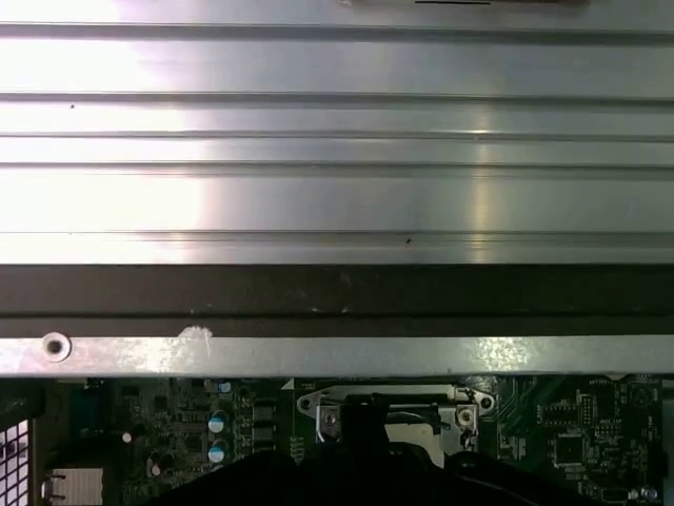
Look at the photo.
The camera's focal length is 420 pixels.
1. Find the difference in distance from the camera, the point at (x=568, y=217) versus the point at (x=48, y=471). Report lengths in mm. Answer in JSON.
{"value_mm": 56}
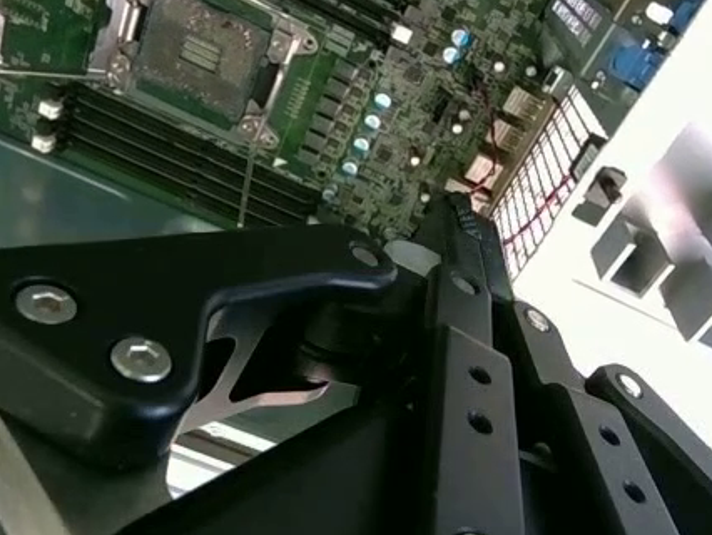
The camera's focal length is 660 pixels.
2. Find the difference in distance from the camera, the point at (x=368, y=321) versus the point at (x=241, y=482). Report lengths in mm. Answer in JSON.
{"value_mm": 39}
